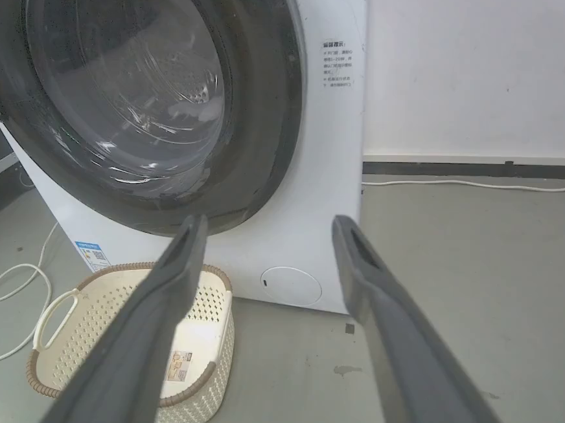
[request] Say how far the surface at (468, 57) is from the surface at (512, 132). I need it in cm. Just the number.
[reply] 24.0
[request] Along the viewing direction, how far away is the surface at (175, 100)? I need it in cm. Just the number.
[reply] 44.6
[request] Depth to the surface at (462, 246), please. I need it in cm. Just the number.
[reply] 75.1
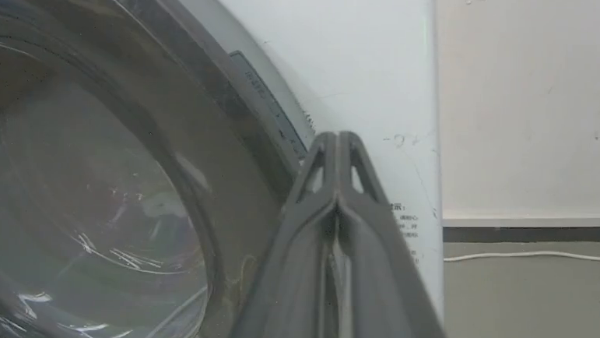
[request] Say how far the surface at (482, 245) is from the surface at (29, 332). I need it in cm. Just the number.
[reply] 81.6
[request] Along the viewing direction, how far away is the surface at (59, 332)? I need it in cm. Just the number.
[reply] 39.6
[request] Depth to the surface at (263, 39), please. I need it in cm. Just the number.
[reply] 20.6
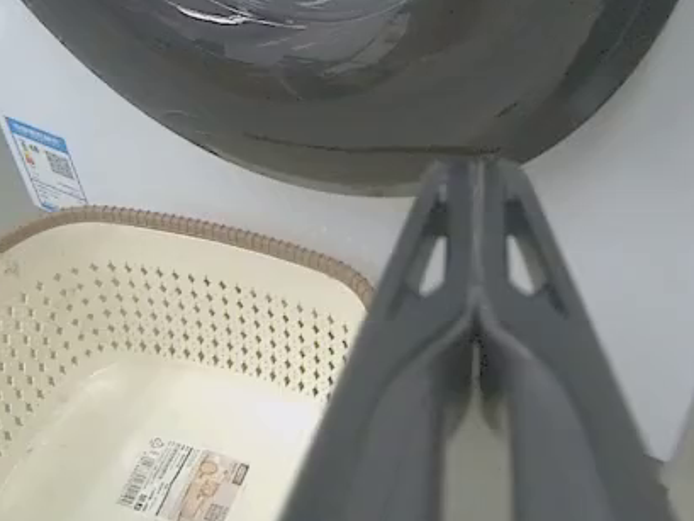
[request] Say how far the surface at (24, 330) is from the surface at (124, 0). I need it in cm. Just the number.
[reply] 27.5
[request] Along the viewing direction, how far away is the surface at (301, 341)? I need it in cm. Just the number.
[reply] 65.3
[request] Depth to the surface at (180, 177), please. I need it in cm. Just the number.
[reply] 67.0
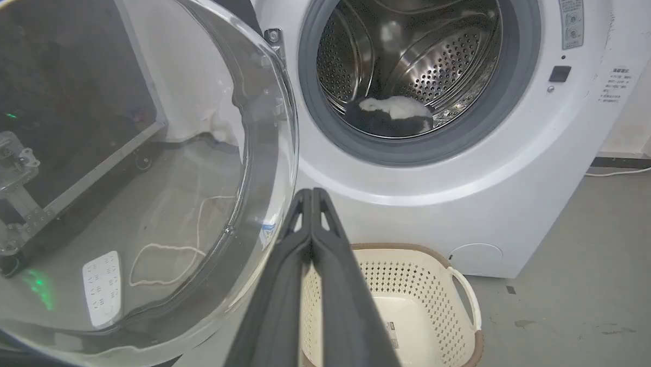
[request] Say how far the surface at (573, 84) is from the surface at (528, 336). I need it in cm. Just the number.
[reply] 49.6
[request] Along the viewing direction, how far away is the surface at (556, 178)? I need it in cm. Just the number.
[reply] 44.5
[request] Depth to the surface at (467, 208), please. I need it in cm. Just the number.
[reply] 51.0
